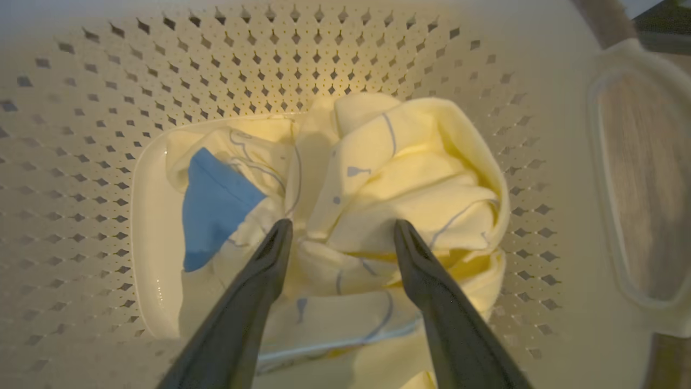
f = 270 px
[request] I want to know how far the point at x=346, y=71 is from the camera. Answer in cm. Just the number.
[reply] 17.4
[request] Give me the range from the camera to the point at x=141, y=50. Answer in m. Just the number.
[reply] 0.145
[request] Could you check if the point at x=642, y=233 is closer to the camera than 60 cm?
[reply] yes
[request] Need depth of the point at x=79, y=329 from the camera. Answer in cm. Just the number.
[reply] 14.7
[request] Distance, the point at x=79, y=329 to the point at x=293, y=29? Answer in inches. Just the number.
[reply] 8.5
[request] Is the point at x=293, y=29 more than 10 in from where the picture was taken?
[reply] no
